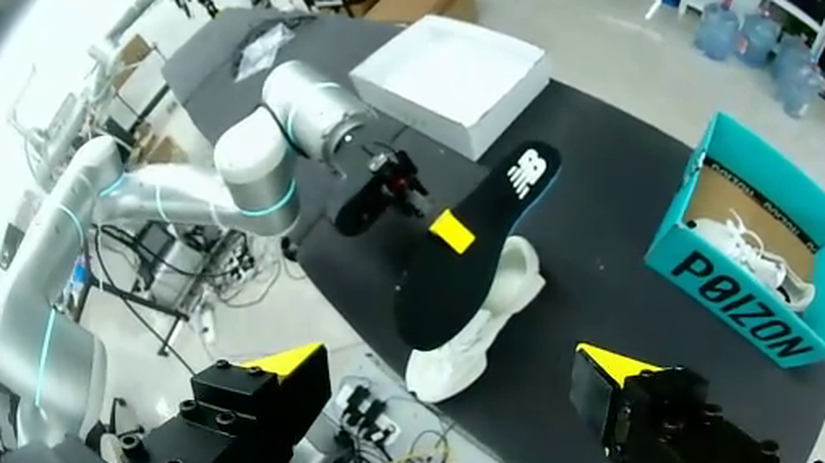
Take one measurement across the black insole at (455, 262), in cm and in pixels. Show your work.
Actual size ≈ 24.5 cm
Edges: (409, 344), (525, 143)
Size in pixels = sqrt((525 - 409)^2 + (344 - 143)^2) = 232 px
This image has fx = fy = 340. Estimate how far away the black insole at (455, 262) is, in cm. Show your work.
Distance from the camera = focal length * actual size / size in pixels = 340 * 24.5 / 232 = 35.9 cm
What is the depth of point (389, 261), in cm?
63.3
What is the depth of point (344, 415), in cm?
107.8
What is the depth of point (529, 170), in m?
0.354
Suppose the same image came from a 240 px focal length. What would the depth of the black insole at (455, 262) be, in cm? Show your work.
Distance from the camera = focal length * actual size / size in pixels = 240 * 24.5 / 232 = 25.3 cm
